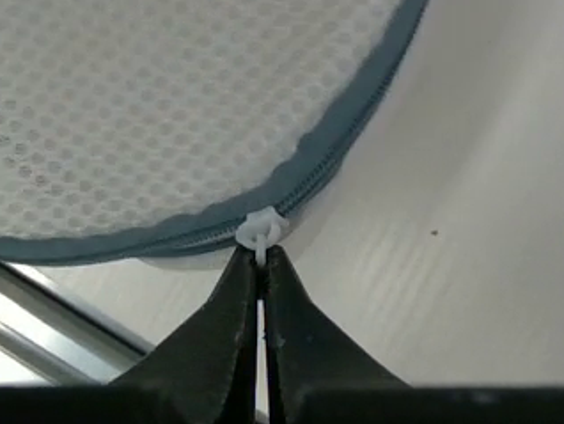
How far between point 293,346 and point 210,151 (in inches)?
1.89

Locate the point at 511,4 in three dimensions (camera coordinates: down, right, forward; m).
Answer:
(-0.077, 0.085, 0.254)

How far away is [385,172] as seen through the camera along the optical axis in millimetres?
260

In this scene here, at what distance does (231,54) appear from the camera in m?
0.123

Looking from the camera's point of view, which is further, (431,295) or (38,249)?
(431,295)

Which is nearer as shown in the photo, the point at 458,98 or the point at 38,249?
the point at 38,249

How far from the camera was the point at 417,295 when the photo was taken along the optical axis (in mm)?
262

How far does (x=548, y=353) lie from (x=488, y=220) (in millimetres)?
54

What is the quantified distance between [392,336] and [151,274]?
94 mm

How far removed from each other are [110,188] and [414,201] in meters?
0.154

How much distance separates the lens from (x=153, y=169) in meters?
0.129

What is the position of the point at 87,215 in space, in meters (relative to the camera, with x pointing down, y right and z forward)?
(0.001, -0.037, 0.130)

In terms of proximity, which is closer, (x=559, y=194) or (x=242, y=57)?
(x=242, y=57)

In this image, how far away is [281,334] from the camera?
97 mm

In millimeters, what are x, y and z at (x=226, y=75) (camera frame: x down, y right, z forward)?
(-25, -10, 124)

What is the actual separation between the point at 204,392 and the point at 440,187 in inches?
7.75

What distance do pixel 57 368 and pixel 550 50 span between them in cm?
22.2

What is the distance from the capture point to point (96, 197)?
130 millimetres

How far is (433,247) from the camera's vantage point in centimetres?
26.1

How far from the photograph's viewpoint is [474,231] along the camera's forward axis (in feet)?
0.852

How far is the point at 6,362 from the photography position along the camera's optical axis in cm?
27.0
